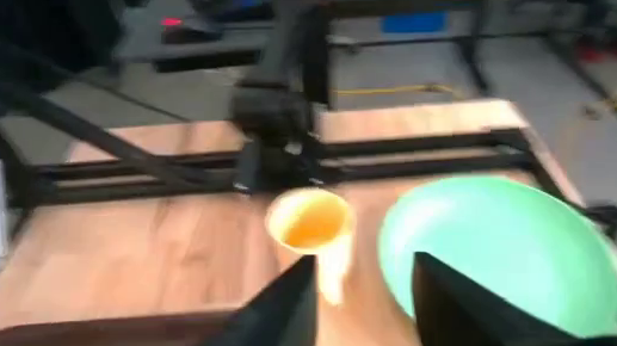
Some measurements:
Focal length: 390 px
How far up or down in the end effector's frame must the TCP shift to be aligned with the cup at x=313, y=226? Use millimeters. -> 124 mm down
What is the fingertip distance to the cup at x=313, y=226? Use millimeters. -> 335 mm
